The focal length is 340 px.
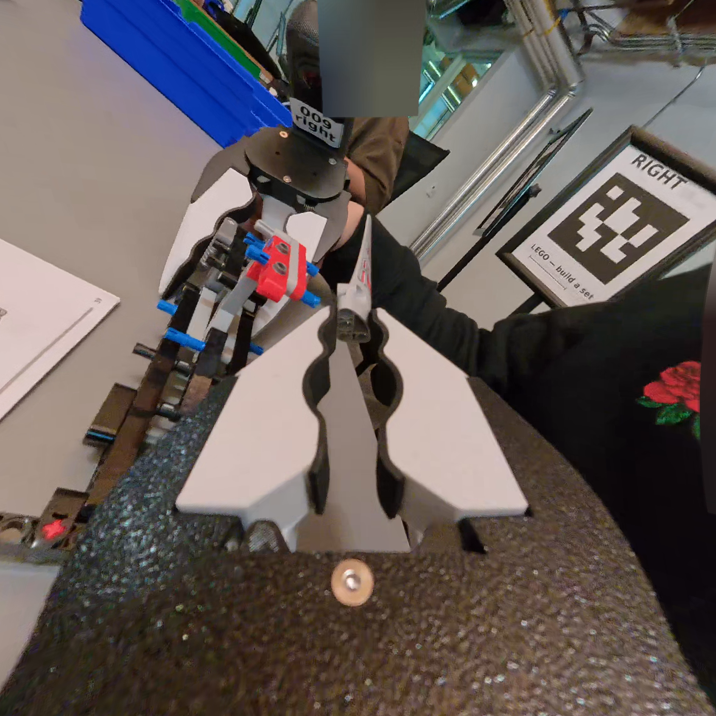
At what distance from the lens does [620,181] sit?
62.9 cm

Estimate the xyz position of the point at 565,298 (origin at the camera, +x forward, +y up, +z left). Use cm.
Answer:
(67.8, 12.0, -41.1)

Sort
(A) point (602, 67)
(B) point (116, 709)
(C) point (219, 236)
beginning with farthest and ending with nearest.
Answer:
1. (A) point (602, 67)
2. (C) point (219, 236)
3. (B) point (116, 709)

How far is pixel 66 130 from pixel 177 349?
0.27m

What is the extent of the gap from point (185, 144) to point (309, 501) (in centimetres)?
51.6

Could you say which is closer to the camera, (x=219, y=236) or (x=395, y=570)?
(x=395, y=570)

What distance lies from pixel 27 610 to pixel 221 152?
0.25 meters

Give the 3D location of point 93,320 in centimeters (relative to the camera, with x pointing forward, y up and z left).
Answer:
(16.4, 1.9, 12.9)

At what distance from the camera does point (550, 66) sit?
9.964ft

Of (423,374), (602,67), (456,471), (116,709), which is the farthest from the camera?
(602,67)

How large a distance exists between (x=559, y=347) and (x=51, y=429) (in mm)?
395

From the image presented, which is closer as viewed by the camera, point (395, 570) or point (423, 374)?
point (395, 570)

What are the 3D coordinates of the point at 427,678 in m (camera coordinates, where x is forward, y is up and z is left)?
(0.043, -0.039, -0.008)

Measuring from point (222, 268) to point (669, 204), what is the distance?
0.77 meters

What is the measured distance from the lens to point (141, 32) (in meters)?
0.49

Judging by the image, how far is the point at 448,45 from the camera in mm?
4169

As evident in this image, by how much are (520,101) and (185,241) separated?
14.856ft

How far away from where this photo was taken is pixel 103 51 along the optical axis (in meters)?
0.47

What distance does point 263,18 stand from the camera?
12.772 feet

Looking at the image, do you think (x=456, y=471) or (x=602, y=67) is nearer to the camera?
(x=456, y=471)

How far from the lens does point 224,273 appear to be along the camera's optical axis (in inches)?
5.98

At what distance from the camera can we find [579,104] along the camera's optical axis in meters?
3.12

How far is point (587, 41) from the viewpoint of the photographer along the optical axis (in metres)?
3.10
